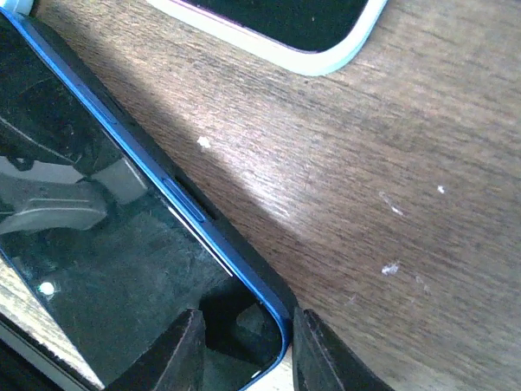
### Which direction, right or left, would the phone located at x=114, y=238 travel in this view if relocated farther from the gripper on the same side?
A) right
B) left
B

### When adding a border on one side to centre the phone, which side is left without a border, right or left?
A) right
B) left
A

